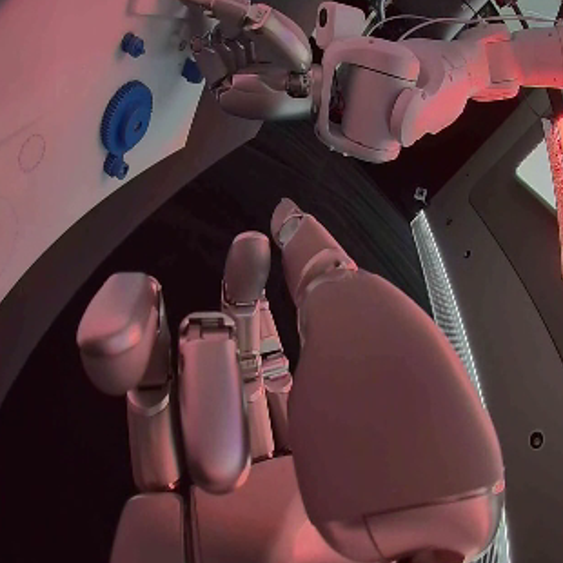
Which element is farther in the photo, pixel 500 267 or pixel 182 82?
pixel 500 267

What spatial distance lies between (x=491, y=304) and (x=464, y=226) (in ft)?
2.718

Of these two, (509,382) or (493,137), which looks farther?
(493,137)

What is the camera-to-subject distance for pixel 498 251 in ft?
4.709

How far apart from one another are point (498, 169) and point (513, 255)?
922 millimetres

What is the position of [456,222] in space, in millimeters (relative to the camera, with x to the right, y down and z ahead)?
(1719, -514, 2020)

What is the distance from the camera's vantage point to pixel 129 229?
1.217 ft

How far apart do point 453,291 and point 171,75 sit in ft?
7.194

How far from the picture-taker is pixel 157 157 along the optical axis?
0.320 m

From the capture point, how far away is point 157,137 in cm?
29.0

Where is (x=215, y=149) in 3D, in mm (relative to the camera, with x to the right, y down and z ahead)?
(-158, -246, 540)

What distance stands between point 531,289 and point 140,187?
6.515 ft

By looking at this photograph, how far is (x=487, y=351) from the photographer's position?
1.232 metres

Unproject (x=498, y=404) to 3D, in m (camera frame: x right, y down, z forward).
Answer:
(1.291, 0.572, 1.013)

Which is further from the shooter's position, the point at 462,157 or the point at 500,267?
the point at 462,157

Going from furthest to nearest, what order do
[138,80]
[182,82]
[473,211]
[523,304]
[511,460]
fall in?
1. [473,211]
2. [523,304]
3. [511,460]
4. [182,82]
5. [138,80]

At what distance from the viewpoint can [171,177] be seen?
41.6 centimetres

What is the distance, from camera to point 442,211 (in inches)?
90.50

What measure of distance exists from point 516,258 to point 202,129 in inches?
79.75

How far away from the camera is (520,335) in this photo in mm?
1048

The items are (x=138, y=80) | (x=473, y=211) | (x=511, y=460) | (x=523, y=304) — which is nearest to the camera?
(x=138, y=80)

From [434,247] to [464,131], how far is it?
118.8 centimetres

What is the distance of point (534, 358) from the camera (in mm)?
902
